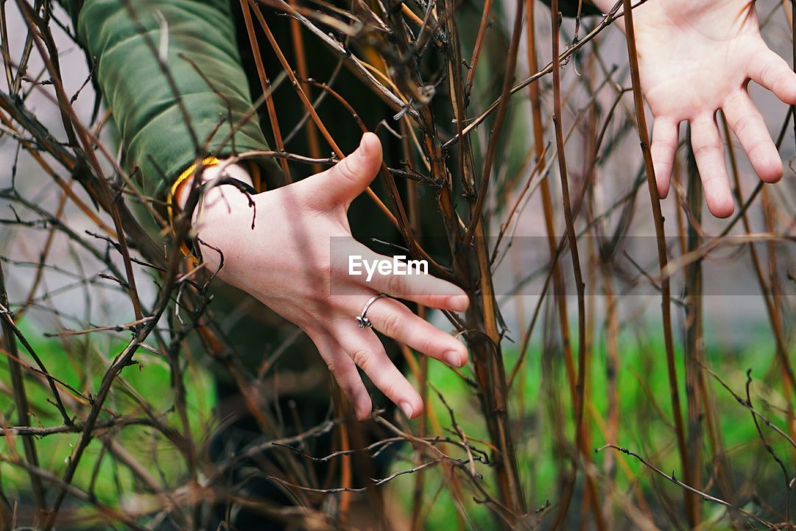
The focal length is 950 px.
From where the picture was taken, the yellow bracelet at (x=181, y=180) is about 24.5 inches away.
